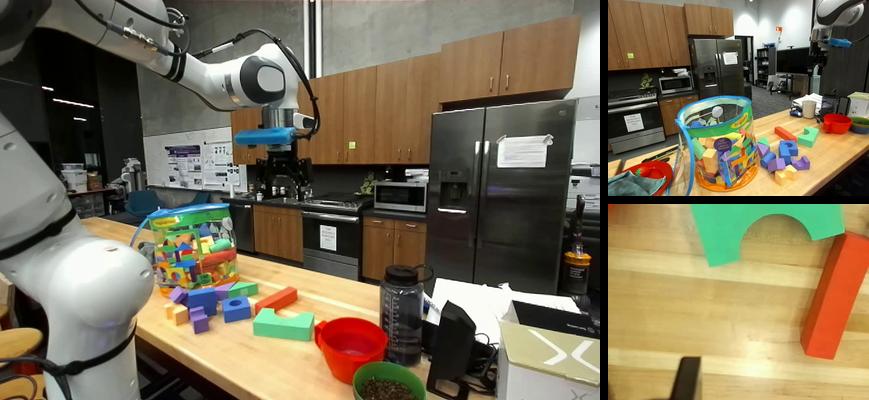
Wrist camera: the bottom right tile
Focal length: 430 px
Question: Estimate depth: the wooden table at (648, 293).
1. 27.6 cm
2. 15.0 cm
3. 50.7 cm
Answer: 3

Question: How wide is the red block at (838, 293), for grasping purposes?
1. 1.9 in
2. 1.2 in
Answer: 1

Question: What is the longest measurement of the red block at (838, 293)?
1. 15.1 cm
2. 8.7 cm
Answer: 1

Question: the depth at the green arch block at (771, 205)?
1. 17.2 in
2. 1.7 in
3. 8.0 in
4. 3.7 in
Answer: 1

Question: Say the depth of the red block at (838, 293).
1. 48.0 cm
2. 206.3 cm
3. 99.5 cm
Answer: 1

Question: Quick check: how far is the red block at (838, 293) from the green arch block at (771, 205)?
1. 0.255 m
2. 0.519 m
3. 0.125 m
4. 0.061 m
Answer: 3

